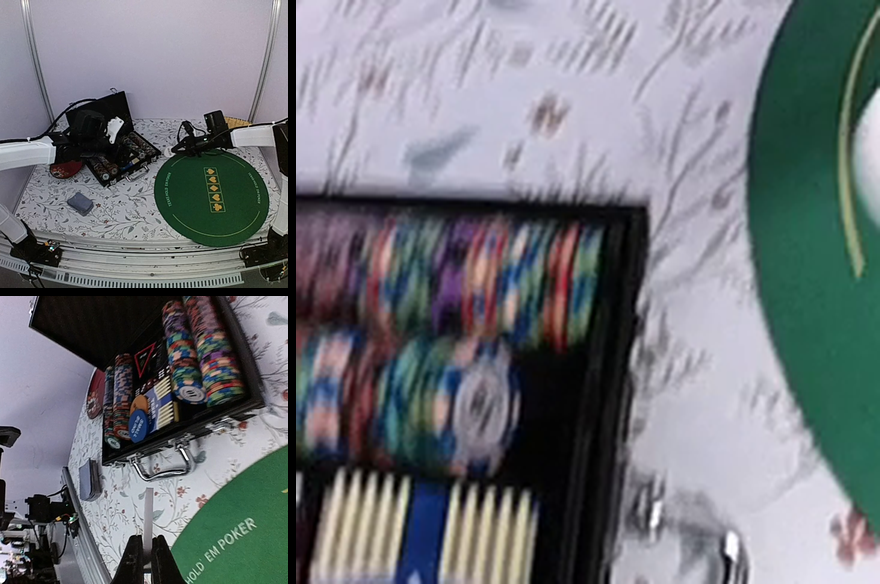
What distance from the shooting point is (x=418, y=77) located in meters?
0.412

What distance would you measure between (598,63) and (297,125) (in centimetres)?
12.8

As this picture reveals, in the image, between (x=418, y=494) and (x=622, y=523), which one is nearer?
(x=418, y=494)

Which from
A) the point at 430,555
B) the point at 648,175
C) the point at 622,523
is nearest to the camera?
the point at 430,555

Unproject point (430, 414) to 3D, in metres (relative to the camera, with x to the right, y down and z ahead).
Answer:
(-0.045, 0.035, 0.284)

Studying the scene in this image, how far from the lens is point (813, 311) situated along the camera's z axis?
331 millimetres

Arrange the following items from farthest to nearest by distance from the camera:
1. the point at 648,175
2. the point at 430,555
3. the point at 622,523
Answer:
1. the point at 648,175
2. the point at 622,523
3. the point at 430,555

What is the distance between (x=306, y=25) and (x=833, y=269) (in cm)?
26.4

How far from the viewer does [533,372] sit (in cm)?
31.2

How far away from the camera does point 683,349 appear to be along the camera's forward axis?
33.1 cm

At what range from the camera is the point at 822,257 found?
0.340 metres

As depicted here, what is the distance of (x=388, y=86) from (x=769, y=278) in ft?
0.596

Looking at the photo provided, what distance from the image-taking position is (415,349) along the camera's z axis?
29.4cm

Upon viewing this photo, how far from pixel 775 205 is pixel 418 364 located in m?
0.143

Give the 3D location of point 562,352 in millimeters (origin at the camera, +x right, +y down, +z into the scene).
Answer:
(-8, 18, 306)

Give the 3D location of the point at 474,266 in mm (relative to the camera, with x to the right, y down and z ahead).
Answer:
(-34, -7, 304)

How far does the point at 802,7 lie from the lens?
40.6cm

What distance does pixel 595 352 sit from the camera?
11.43 inches

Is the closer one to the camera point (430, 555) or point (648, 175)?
point (430, 555)

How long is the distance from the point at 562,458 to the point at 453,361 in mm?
47

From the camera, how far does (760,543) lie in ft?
0.964

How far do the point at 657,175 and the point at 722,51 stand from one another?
6.9 cm
